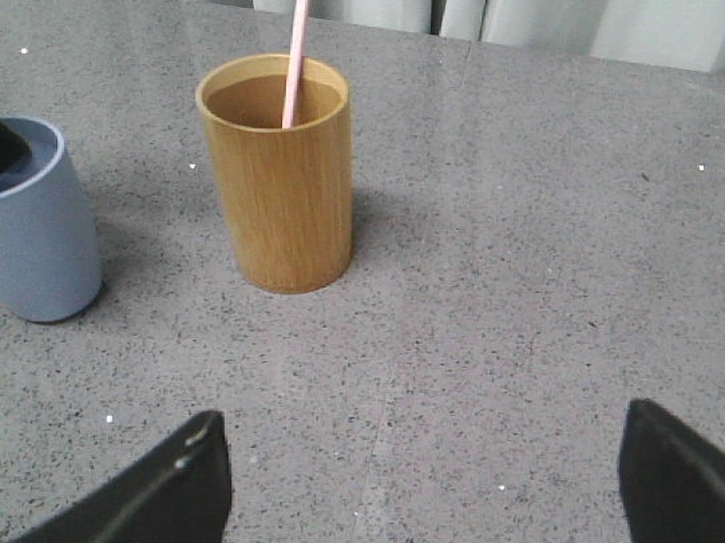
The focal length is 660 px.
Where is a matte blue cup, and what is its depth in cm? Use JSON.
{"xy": [48, 242], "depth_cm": 34.3}
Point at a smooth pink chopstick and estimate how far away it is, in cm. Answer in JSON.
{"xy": [298, 55], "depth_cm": 37.9}
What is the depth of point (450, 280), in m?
0.45
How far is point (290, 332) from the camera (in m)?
0.41
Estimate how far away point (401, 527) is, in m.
0.33
